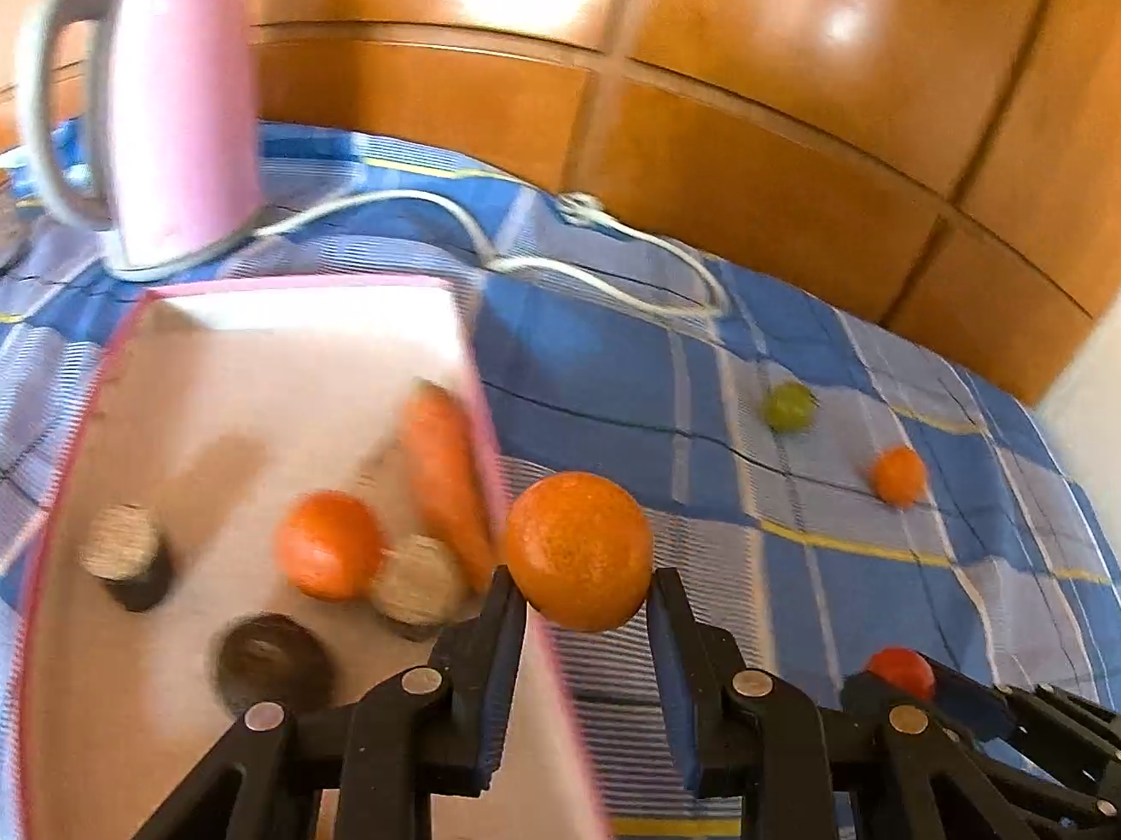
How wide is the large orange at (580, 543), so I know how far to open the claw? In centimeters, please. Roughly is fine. ~3 cm
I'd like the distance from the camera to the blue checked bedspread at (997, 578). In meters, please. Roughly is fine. ~0.28 m
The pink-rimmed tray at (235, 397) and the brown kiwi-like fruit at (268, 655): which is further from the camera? the pink-rimmed tray
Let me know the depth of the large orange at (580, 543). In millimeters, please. ~103 mm
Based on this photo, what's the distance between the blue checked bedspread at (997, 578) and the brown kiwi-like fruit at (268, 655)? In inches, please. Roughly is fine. ~17 in
